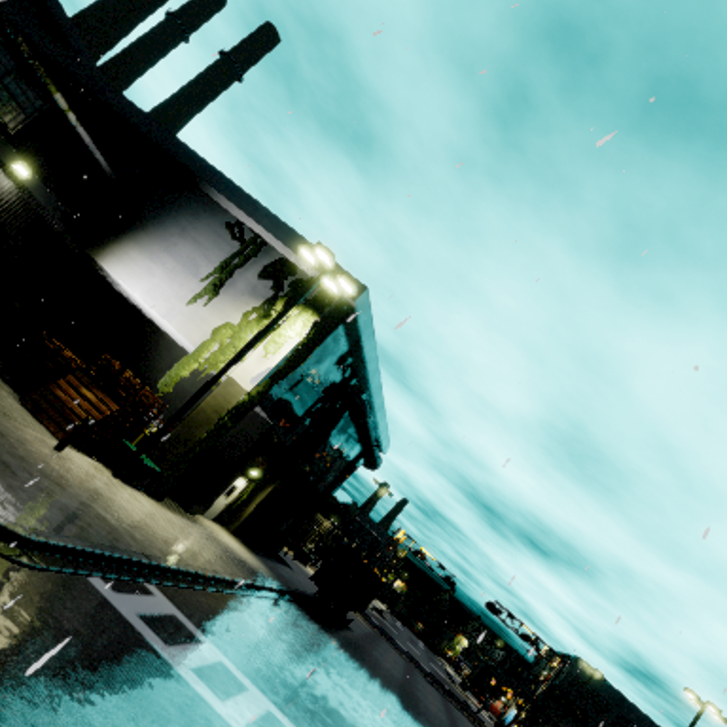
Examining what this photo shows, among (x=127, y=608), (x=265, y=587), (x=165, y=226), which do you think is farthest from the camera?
(x=165, y=226)

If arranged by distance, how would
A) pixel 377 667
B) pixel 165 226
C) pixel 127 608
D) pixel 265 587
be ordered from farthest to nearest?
pixel 377 667 > pixel 165 226 > pixel 265 587 > pixel 127 608

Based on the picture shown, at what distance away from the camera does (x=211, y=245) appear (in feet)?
83.2

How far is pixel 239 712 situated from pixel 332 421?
2191 cm

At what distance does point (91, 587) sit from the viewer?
10.5 metres

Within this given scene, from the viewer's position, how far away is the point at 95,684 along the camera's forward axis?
756cm

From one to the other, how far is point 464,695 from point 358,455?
1996 inches

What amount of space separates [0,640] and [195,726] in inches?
125

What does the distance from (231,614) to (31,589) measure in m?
8.70

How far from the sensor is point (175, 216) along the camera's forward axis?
85.3ft

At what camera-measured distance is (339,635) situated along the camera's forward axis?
30.5 meters

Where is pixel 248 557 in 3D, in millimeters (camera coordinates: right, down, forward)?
(-5202, 9005, 27425)

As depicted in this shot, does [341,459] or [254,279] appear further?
[341,459]

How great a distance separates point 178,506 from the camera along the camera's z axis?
24.7 metres

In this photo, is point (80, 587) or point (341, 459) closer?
point (80, 587)

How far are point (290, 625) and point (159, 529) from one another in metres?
7.18

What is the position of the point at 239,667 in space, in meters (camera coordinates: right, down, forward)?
(-2.67, 6.61, 12.66)

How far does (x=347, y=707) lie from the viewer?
17.1 m

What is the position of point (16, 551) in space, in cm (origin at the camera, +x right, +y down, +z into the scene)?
(-517, 288, 928)

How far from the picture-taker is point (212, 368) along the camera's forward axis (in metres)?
23.2

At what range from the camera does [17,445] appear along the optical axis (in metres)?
14.0

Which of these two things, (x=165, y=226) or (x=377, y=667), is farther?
(x=377, y=667)

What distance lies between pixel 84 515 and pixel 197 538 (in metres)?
8.87
